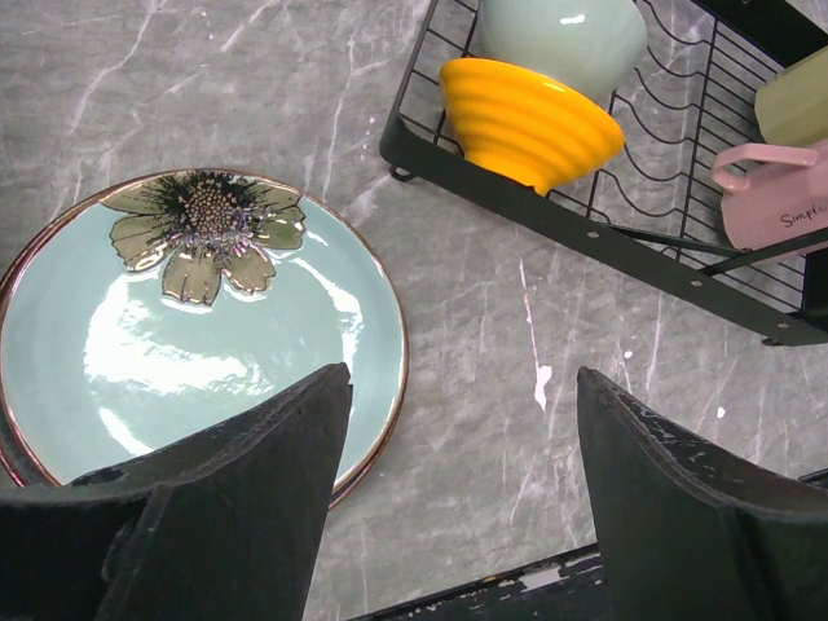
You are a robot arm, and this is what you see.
Question: Operator question: is the pink mug to the gripper's left in this view?
Answer: No

Question: Operator question: is the teal plate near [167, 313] to the gripper's left in this view?
Answer: Yes

Question: Operator question: is the orange-yellow bowl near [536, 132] to the gripper's left in this view?
Answer: No

Question: The teal plate: how far in front of the fingers, along the direction the hand points? Tell me briefly.
Answer: The teal plate: 11.0 centimeters.

Question: If the gripper moves 13 centimeters in the direction it points, is it still short of the pink mug, or not?
Answer: Yes

Question: How much reach is still needed along the approach axis to get level with the orange-yellow bowl? Tell me briefly.
Answer: Roughly 20.2 centimeters ahead of the tips.

